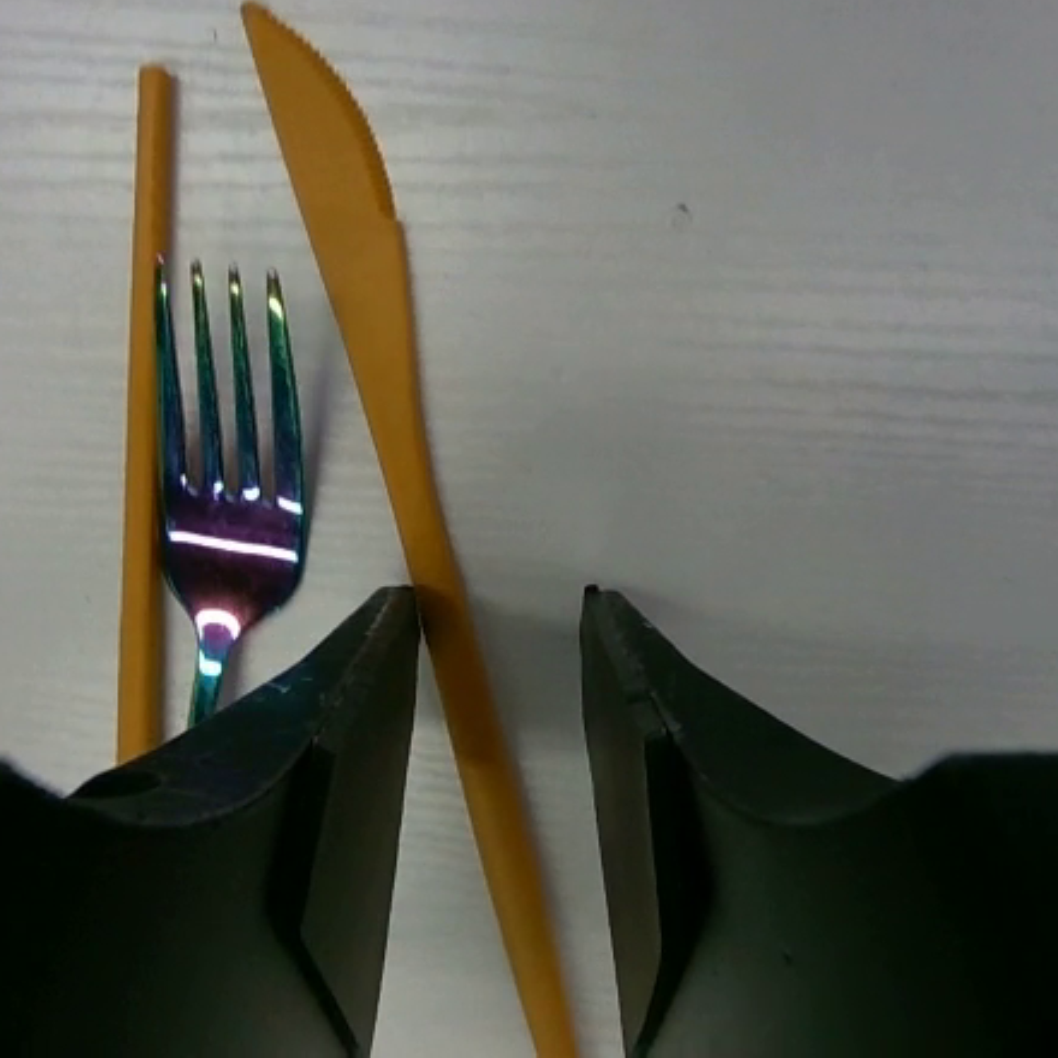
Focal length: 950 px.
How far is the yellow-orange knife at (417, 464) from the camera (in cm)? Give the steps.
Actual span ≈ 16.0 cm
Edge pixels: (296, 34), (564, 983)
Span in pixels = √((564 − 296)² + (983 − 34)²) = 986 px
Depth = focal length × actual span / span in pixels = 950 × 16.0 / 986 = 15.4 cm
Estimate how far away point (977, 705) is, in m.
0.148
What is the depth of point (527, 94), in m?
0.137
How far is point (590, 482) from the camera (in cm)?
14.7
